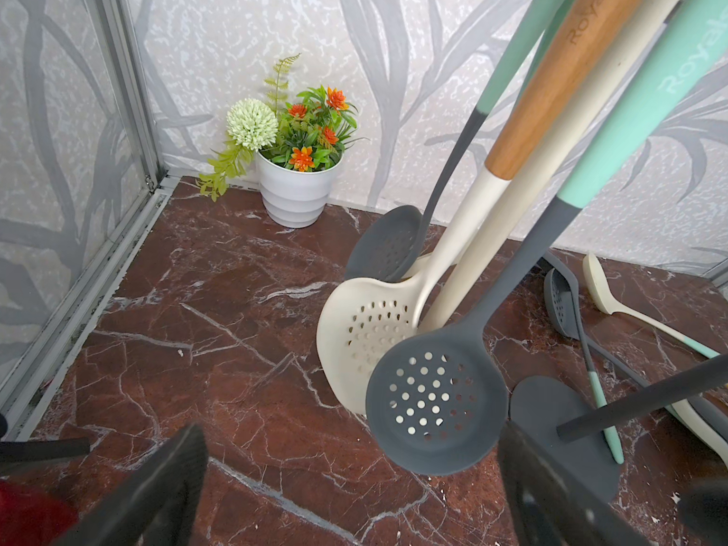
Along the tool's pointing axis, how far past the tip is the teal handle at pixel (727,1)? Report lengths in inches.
About 2.3 in, forward only.
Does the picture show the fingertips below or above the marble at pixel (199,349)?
The fingertips appear below the marble at pixel (199,349) in the picture.
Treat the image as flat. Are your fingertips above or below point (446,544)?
The fingertips appear above point (446,544) in the image.
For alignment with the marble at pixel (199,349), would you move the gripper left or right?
Easy: left.
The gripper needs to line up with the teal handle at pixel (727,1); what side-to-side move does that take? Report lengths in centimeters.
It comes to 11.4 cm right.
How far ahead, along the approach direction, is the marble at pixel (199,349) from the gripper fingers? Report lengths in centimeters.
22.2 cm.
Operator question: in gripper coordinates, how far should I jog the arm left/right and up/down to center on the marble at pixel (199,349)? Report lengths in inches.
You'd move 7.0 in left and 6.4 in down.
